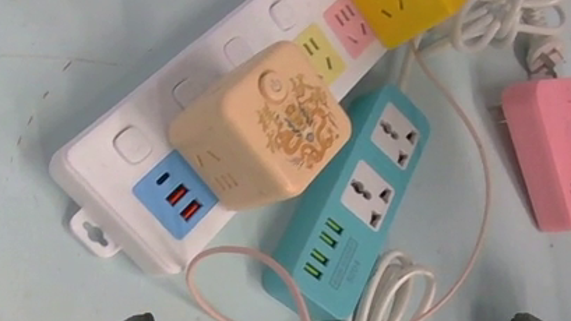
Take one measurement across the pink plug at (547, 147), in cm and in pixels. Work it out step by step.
Actual span ≈ 12.7 cm
Edge pixels: (547, 78), (547, 230)
Span in the image = 230 − 78 = 152 px
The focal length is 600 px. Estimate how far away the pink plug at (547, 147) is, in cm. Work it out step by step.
Depth = focal length × actual span ÷ span in the image = 600 × 12.7 ÷ 152 = 50.1 cm
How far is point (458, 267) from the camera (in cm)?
46.0
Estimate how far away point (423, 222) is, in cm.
44.1
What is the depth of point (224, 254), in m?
0.340
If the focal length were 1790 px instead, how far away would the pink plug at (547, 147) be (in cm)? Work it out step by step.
Depth = focal length × actual span ÷ span in the image = 1790 × 12.7 ÷ 152 = 149.6 cm
